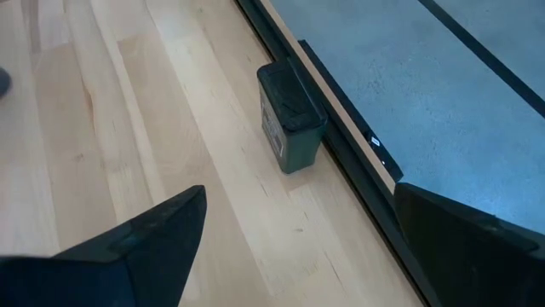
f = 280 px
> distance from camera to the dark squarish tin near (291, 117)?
~180 mm.
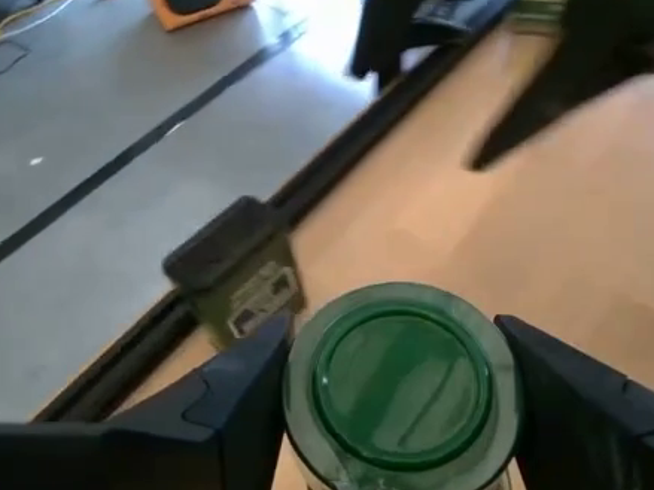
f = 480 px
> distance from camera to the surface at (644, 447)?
~53 mm.
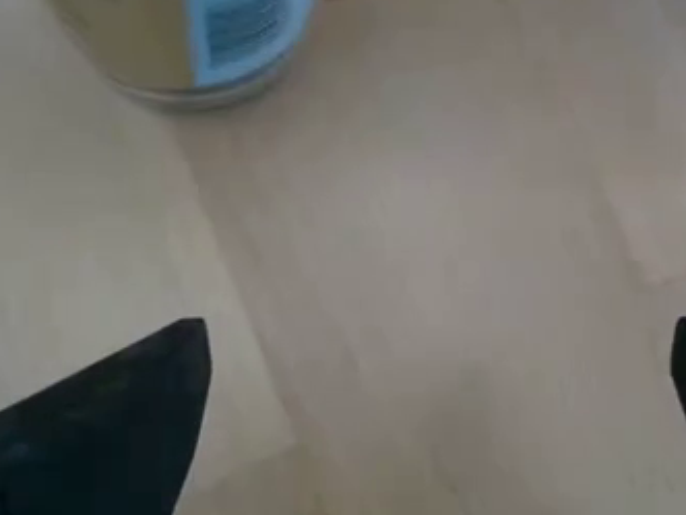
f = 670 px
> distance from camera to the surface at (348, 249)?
~156 mm.
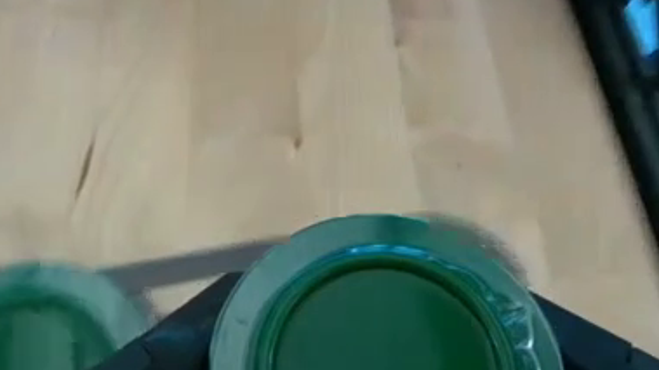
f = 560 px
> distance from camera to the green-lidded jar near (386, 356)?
~70 mm.
